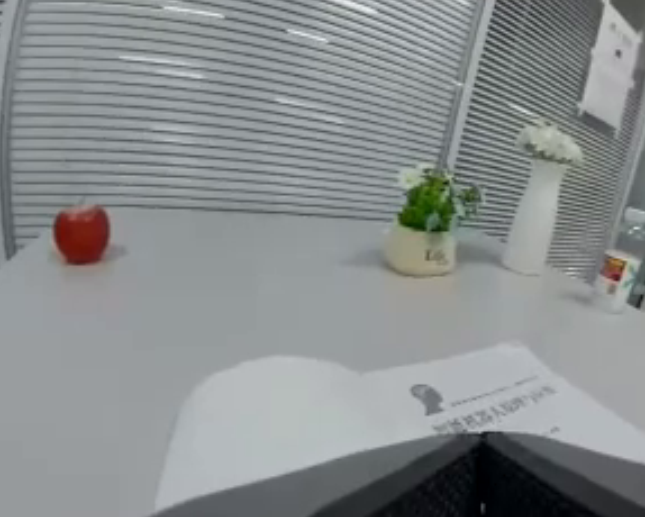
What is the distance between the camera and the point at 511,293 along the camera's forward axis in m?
0.50

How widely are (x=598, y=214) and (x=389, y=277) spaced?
1370 millimetres

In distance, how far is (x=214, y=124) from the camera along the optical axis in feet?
2.60

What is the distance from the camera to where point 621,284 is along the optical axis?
41.3 cm

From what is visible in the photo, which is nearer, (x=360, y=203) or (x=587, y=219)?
(x=360, y=203)

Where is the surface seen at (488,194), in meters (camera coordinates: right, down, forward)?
(0.534, -0.222, 1.022)

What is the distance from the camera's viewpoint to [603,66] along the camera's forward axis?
91.5 cm

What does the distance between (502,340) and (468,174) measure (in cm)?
76.8

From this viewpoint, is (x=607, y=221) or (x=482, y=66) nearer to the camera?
(x=482, y=66)

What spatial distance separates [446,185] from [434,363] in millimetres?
332

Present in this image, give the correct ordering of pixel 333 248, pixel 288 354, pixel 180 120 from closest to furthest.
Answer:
pixel 288 354 → pixel 333 248 → pixel 180 120

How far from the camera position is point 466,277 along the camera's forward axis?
0.56 meters

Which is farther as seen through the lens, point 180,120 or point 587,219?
point 587,219

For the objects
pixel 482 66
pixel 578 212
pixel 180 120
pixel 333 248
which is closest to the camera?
pixel 333 248

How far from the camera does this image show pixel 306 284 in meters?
0.49

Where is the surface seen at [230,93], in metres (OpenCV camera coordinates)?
(-0.225, -0.360, 0.774)

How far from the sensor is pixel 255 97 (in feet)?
2.59

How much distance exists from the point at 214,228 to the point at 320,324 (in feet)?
1.37

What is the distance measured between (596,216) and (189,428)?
1.70m

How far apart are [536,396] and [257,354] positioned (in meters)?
0.26

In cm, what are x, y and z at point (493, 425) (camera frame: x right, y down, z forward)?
(11.8, 13.0, 21.7)

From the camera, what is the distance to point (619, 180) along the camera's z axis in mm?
1176

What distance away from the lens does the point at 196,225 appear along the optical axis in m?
0.72
